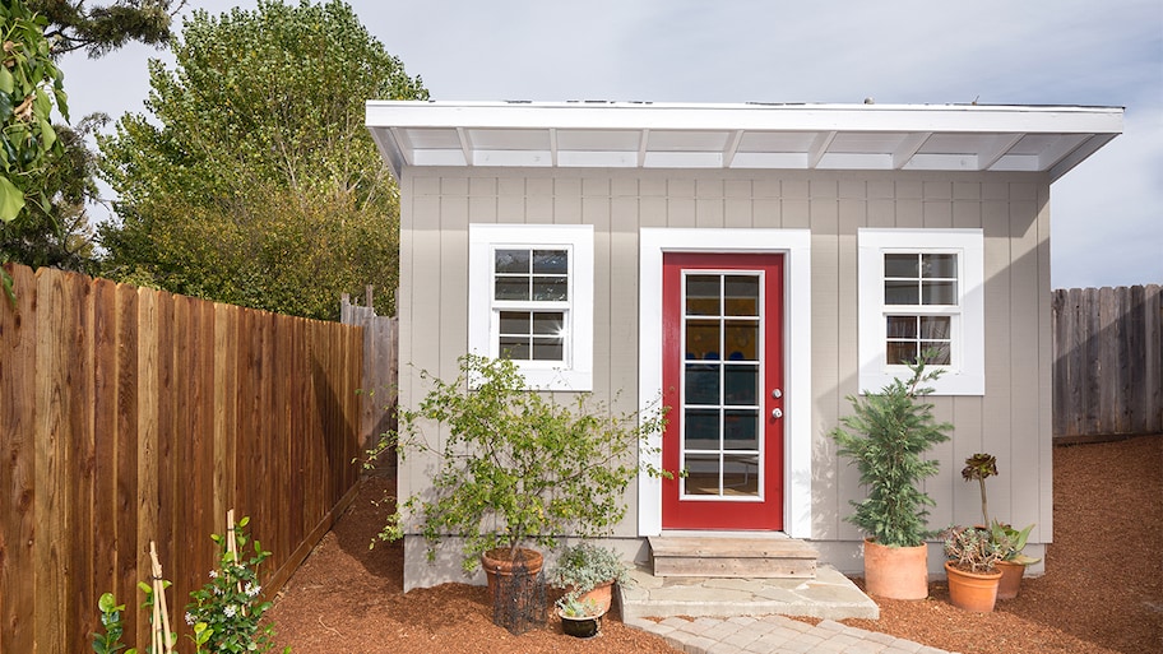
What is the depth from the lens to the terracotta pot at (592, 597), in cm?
452.3
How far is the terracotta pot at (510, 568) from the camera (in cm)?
446.5
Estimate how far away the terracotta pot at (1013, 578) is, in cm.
506.2
